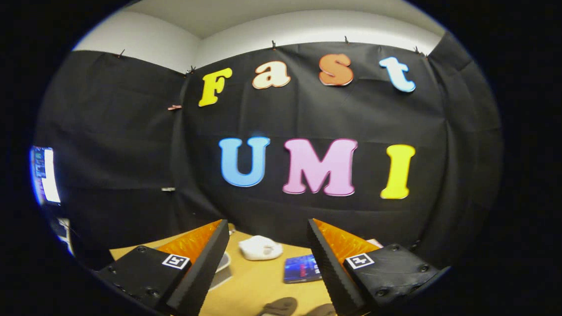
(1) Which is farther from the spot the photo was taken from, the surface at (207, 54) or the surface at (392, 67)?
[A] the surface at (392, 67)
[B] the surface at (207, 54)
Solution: B
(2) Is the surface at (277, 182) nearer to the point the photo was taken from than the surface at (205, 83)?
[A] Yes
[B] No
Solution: A
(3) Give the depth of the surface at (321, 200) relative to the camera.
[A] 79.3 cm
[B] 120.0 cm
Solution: A
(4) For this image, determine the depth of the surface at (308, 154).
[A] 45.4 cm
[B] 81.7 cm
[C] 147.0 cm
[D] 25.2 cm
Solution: B
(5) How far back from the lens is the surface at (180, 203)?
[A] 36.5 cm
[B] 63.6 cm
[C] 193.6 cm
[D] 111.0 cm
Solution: D
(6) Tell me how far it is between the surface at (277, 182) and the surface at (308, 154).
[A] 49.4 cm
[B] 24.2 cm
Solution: B
